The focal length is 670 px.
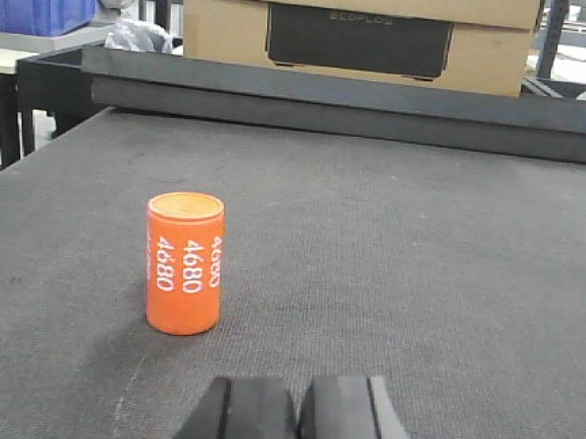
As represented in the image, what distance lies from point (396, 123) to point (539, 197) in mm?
225

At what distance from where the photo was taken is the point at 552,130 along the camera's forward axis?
2.941 feet

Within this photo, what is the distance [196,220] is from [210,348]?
8.0 cm

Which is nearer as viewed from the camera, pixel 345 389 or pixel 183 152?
pixel 345 389

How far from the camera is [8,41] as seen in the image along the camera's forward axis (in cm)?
146.0

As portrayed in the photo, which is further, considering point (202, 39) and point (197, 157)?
point (202, 39)

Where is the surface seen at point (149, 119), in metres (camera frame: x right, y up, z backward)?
(-0.192, 0.134, -0.909)

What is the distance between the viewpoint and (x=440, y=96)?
2.910 ft

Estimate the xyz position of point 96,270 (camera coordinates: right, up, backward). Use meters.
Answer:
(-0.143, -0.037, -0.491)

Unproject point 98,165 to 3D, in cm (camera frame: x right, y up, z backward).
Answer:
(-20.6, 5.6, -71.4)

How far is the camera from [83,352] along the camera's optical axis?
1.287ft

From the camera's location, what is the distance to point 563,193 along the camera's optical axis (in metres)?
0.780

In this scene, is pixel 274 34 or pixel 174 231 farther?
pixel 274 34

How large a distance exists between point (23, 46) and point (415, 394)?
1338 mm

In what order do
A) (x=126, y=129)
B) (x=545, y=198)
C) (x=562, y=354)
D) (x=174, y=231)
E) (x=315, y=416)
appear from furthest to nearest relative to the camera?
(x=126, y=129) > (x=545, y=198) > (x=562, y=354) > (x=174, y=231) > (x=315, y=416)

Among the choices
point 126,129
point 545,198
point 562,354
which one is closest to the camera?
point 562,354

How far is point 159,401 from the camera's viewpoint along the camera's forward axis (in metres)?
0.356

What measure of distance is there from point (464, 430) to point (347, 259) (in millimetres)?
210

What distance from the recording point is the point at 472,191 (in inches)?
29.56

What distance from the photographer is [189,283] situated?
40.3 cm

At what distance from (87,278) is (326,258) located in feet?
0.616

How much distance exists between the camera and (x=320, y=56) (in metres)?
0.905

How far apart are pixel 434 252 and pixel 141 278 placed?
251 millimetres
